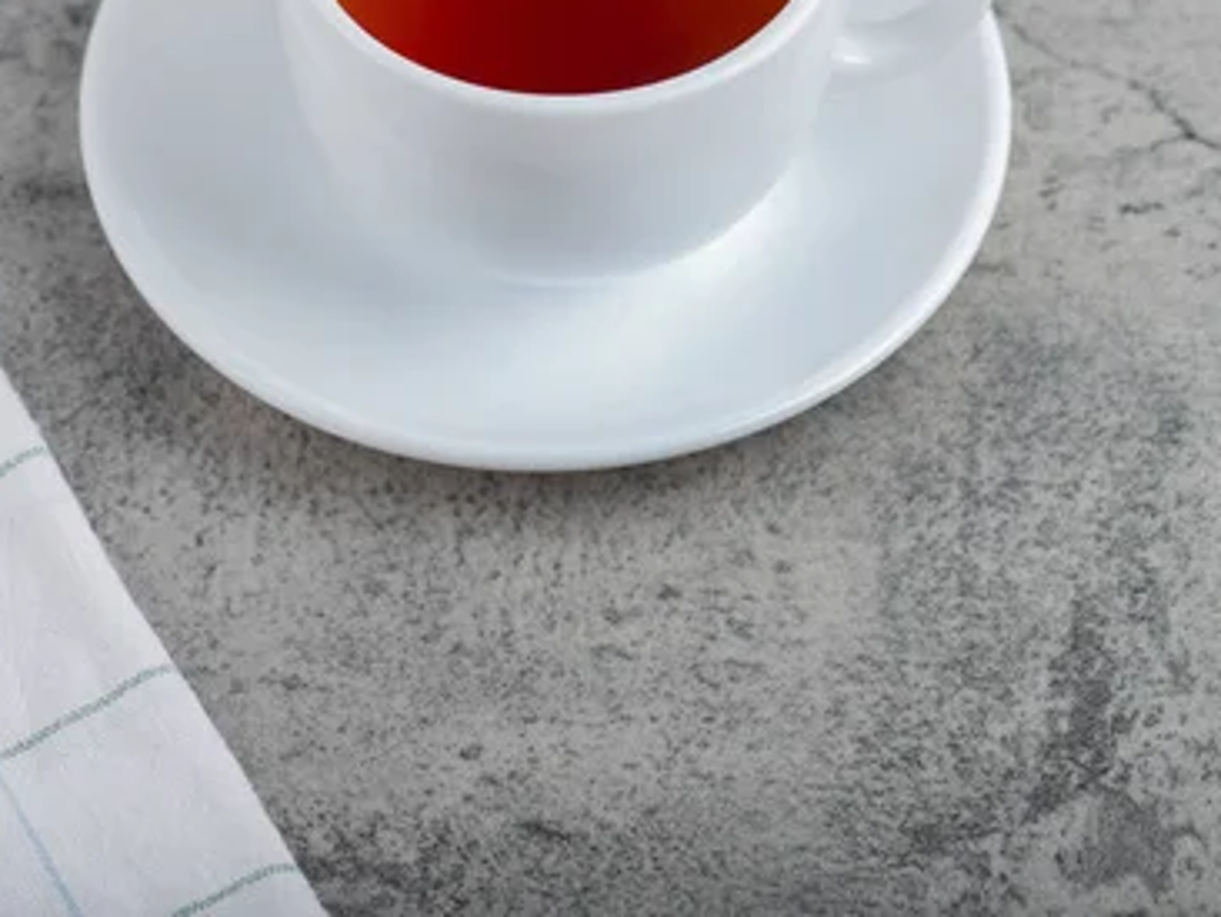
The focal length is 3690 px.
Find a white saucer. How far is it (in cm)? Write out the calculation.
Position in the image: (478, 335)
Edges: (85, 161), (939, 301)
Apparent size = sqrt((939 - 85)^2 + (301 - 161)^2) = 865 px
Physical size ≈ 14.1 cm
Distance = focal length * physical size / apparent size = 3690 * 14.1 / 865 = 60.1 cm
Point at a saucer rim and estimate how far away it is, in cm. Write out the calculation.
Position in the image: (525, 451)
Edges: (91, 198), (939, 305)
Apparent size = sqrt((939 - 91)^2 + (305 - 198)^2) = 855 px
Physical size ≈ 13.6 cm
Distance = focal length * physical size / apparent size = 3690 * 13.6 / 855 = 58.7 cm
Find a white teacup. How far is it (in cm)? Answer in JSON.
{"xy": [625, 135], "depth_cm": 56.3}
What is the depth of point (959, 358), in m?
0.621
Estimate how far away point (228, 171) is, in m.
0.621
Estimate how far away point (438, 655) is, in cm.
59.5
